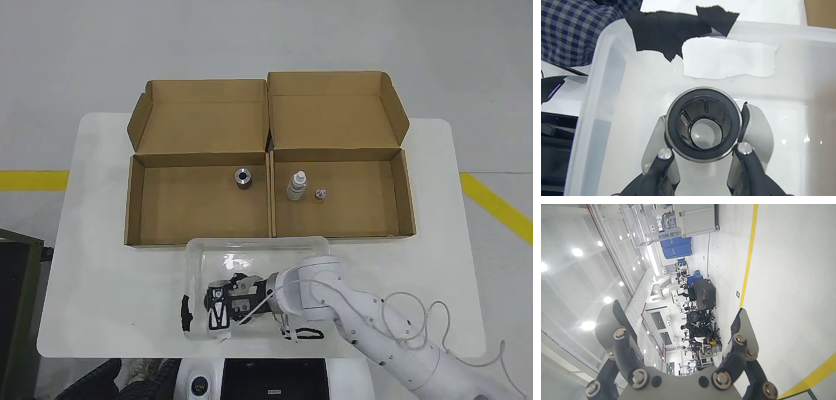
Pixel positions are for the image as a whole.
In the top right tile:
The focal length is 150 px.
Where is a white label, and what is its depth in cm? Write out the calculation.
Position in the image: (731, 58)
Edge pixels: (682, 56), (775, 61)
Span in pixels = √((775 − 682)² + (61 − 56)²) = 93 px
True span ≈ 7.1 cm
Distance = focal length × true span ÷ span in pixels = 150 × 7.1 ÷ 93 = 11.5 cm
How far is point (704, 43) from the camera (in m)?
0.099
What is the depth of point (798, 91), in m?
0.158
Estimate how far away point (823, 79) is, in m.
0.128
